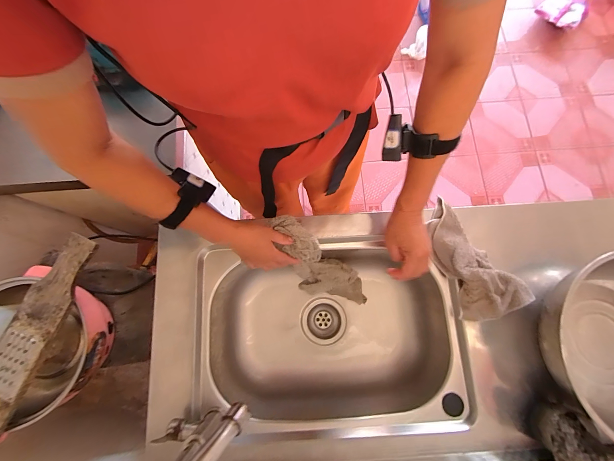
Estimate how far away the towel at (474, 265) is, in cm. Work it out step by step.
Opposite edges: (436, 200), (535, 299)
True span: about 26.8 cm
Span in the image = sqrt((535 - 436)^2 + (299 - 200)^2) = 140 px
Focal length: about 270 px
Depth = focal length * true span / span in the image = 270 * 26.8 / 140 = 51.7 cm
